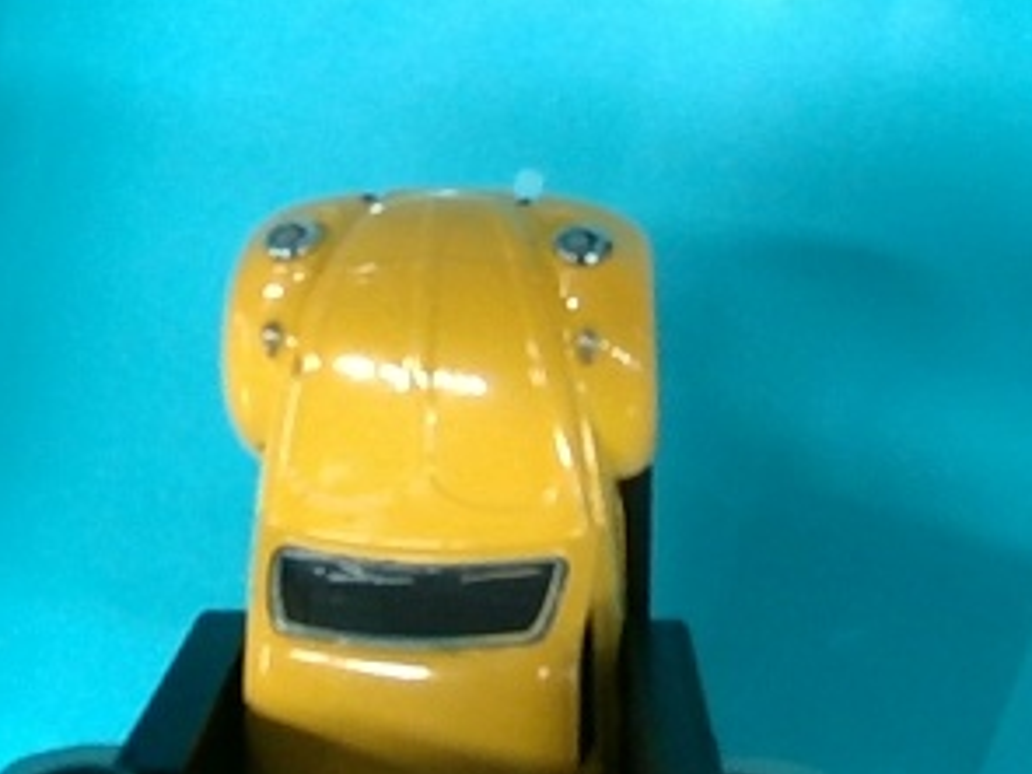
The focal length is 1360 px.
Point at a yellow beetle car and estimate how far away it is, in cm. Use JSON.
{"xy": [439, 351], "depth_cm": 14.0}
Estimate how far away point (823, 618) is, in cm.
25.3
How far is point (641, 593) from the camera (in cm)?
15.6
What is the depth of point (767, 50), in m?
0.241
